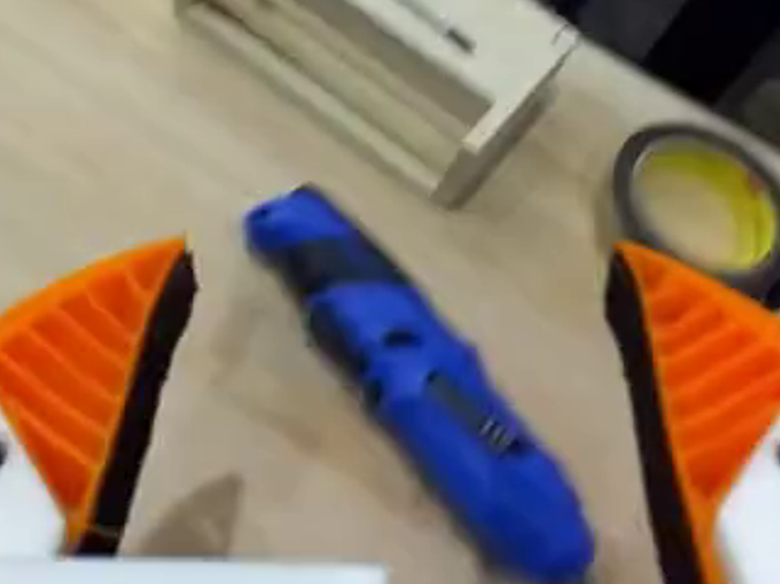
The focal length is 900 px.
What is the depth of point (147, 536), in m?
0.352
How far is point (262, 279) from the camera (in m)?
0.417
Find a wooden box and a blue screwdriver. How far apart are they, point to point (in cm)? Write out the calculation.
Wooden box: at (372, 23), depth ≈ 44.5 cm
Blue screwdriver: at (421, 387), depth ≈ 36.5 cm
Difference across the image ≈ 16.8 cm
Depth difference = 44.5 − 36.5 = 8.0 cm
Straight-line distance = √(difference across the image² + depth difference²) = √(16.8² + 8.0²) = 18.6 cm
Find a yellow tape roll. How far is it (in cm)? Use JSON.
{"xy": [702, 204], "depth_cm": 50.0}
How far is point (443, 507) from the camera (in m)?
0.384
